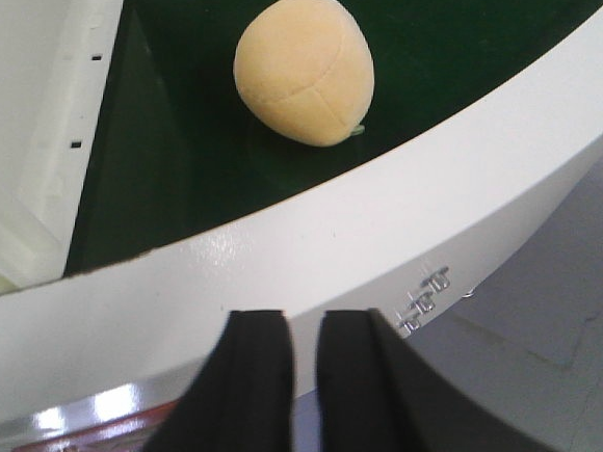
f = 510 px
**Question:** What depth would a depth sensor at the camera report for the surface at (467, 420) (centimetres)? Tell me briefly.
**Answer:** 7.2 cm from the camera.

**Question:** What's the depth to the surface at (424, 24) (centimetres)? Tell me briefly.
**Answer:** 40.1 cm.

**Question:** Tell me the distance from the viewpoint to the surface at (363, 430). [centimetres] Tell me briefly.
**Answer:** Estimated at 7.6 cm.

